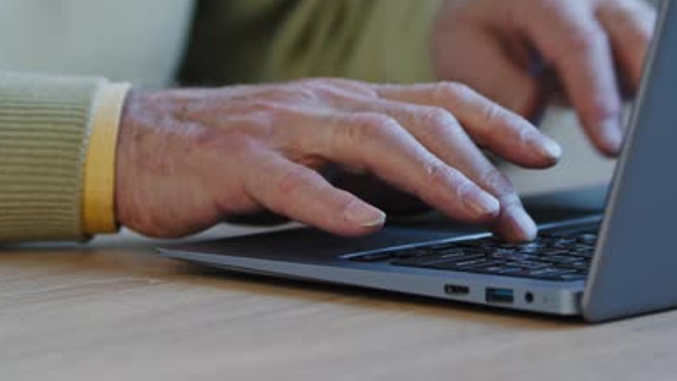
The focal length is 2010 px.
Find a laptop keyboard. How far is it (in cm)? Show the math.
Position in the image: (501, 256)
Edges: (346, 258), (593, 254)
Span in pixels = √((593 - 346)² + (258 - 254)²) = 247 px
Physical span ≈ 10.0 cm
Depth = focal length · physical span / span in pixels = 2010 · 10.0 / 247 = 81.4 cm
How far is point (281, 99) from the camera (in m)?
0.941
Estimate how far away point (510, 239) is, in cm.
85.3
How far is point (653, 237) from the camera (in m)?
0.716
